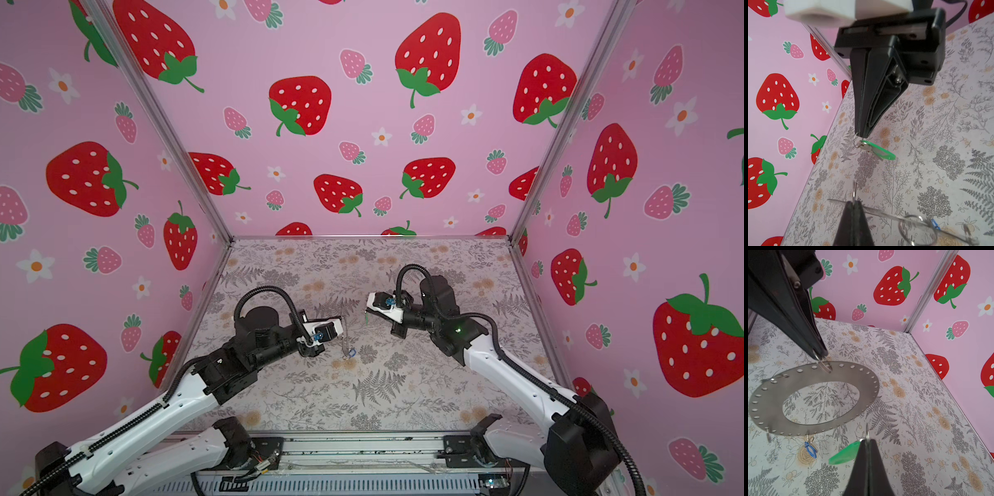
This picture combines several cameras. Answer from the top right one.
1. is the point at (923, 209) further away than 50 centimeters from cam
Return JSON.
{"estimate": false}
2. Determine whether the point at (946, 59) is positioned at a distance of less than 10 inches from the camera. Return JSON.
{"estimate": false}
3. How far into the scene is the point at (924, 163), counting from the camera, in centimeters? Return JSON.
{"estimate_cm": 34.7}
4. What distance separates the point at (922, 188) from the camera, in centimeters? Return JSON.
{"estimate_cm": 32.1}
